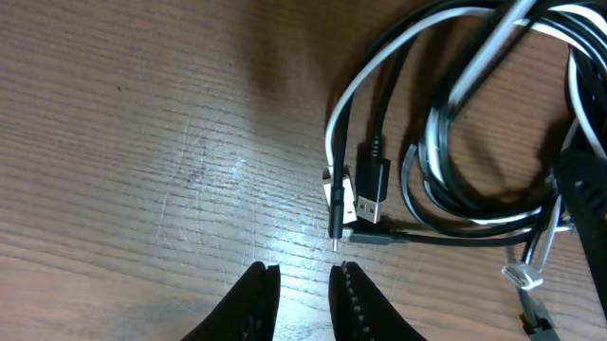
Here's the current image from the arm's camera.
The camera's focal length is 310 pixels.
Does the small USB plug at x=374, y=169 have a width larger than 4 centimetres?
no
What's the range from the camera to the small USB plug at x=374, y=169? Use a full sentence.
In this image, the depth of the small USB plug at x=374, y=169 is roughly 14.8 centimetres.
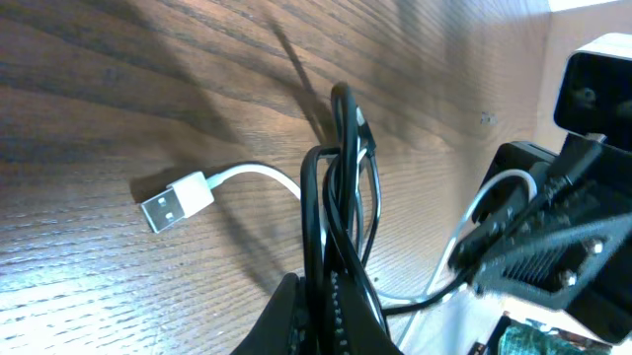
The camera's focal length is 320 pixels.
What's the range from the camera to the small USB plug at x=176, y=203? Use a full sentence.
In this image, the depth of the small USB plug at x=176, y=203 is roughly 12.5 centimetres.
